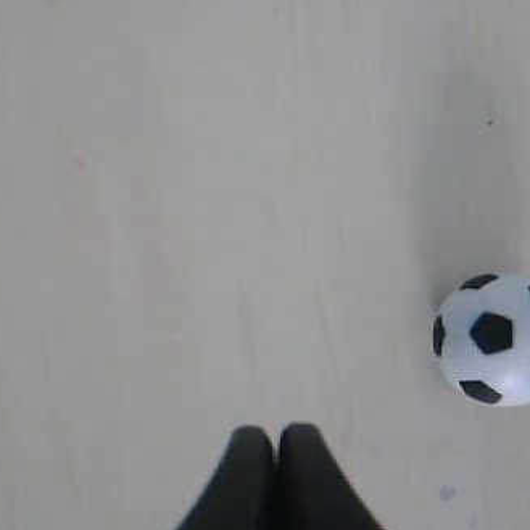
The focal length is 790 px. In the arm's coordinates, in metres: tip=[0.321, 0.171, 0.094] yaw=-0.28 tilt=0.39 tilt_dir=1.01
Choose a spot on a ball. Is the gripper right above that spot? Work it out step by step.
Ball: at (505, 339)
Going straight down, the gripper lands at: (230, 392)
Error right in the image ≈ 0.065 m
Error up in the image ≈ 0.019 m
Image right, in the arm's axes = (cos(yaw), sin(yaw)) = (cos(-0.28), sin(-0.28)) = (0.961, -0.276)
Image up, in the arm's axes = (-sin(yaw), cos(yaw)) = (0.276, 0.961)
Move = error right × image right + error up × image up = 0.065 × (0.961, -0.276) + 0.019 × (0.276, 0.961) = (0.068, 0.000) m
Target = tip + move = (0.321, 0.171) + (0.068, 0.000) = (0.389, 0.171) m
Length of the move = √(0.068² + 0.000²) = 0.068 m
Lined up (within 0.02 m)? 0.068 ≥ 0.02, so no
